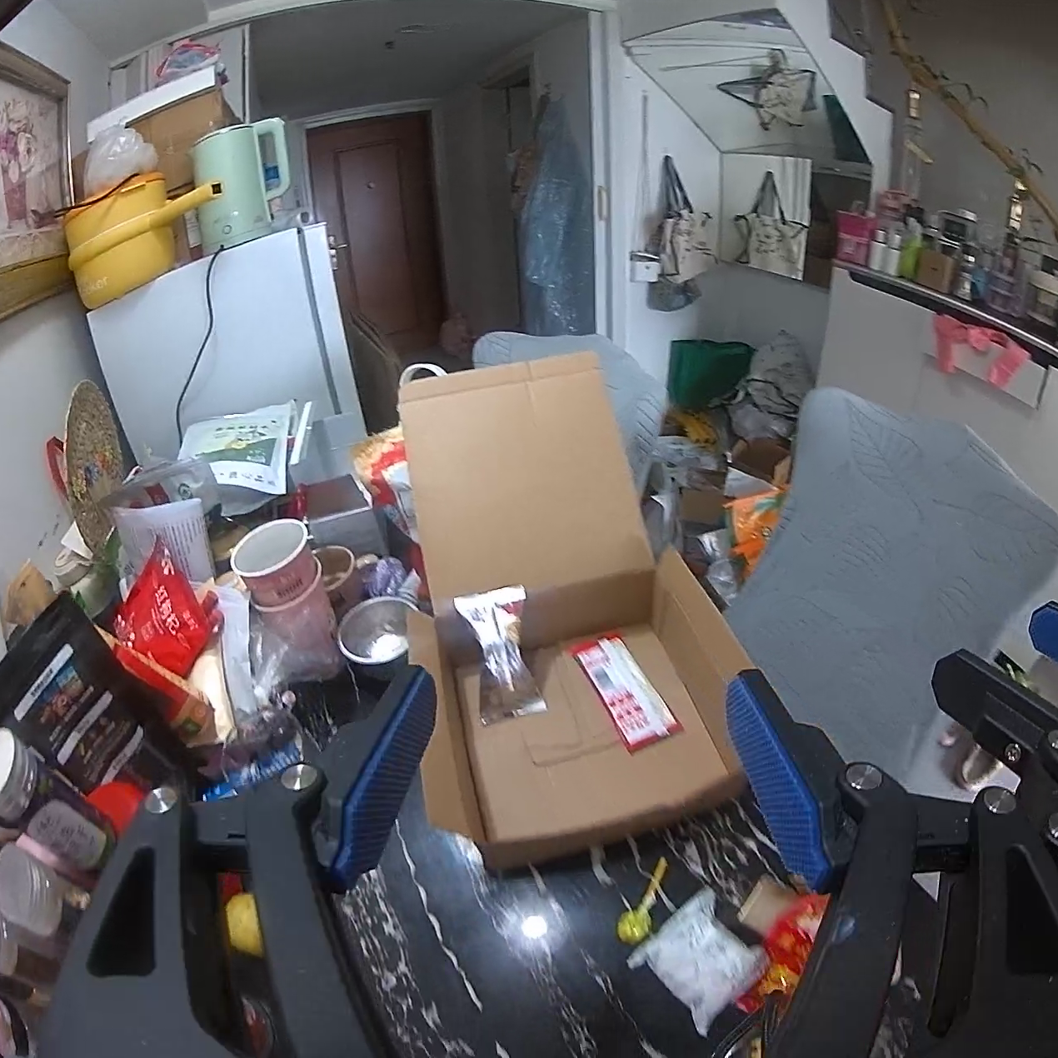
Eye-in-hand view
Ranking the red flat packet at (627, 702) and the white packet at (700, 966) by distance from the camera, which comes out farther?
I think the red flat packet.

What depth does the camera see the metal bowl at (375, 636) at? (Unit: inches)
Looks like 21.4 inches.

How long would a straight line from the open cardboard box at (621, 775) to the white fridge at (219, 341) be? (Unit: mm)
About 946 millimetres.

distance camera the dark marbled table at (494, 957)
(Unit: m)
Close to 0.299 metres.

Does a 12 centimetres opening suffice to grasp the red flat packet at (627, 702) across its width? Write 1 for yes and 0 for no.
1

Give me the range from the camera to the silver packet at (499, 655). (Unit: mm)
Maybe 459 millimetres.

